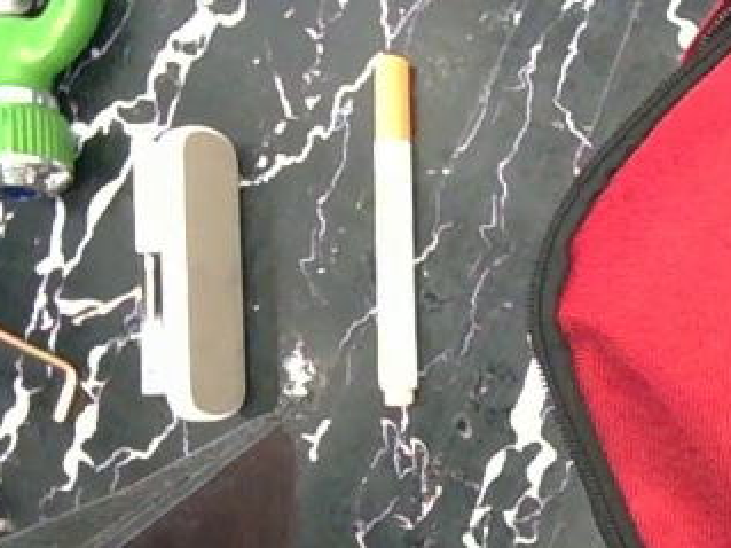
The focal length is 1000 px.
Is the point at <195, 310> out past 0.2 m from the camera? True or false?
true
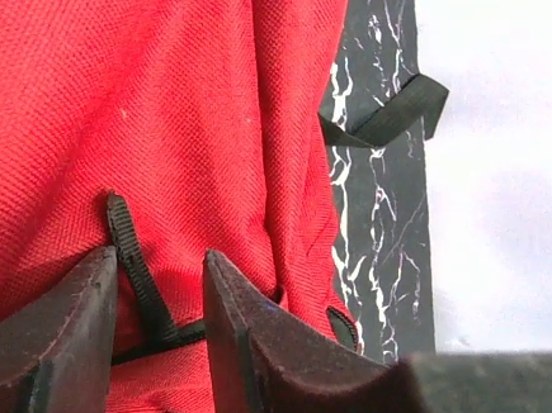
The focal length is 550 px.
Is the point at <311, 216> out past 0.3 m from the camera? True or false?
false
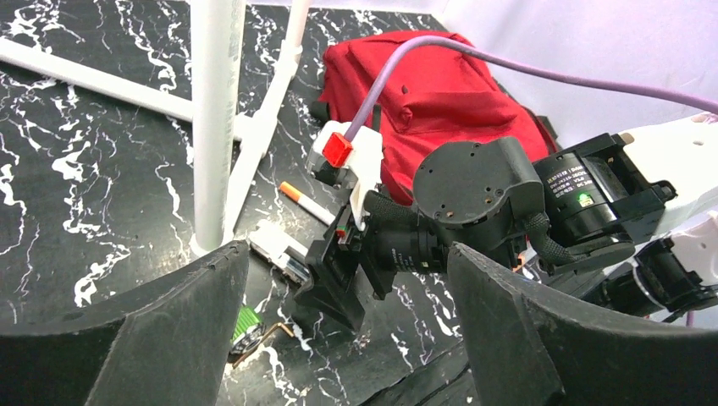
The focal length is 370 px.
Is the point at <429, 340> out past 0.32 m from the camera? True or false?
true
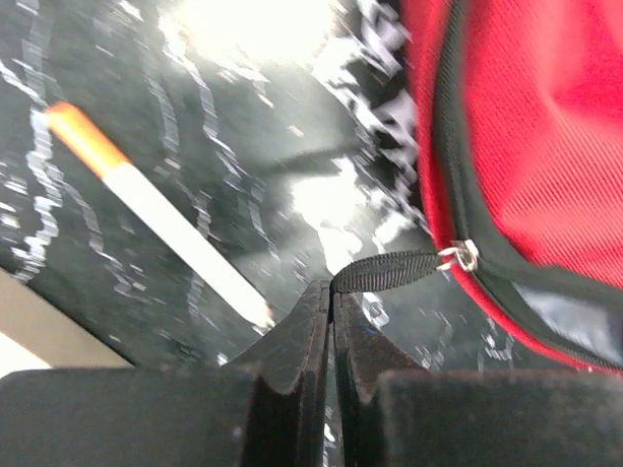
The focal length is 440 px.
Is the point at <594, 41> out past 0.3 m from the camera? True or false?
false
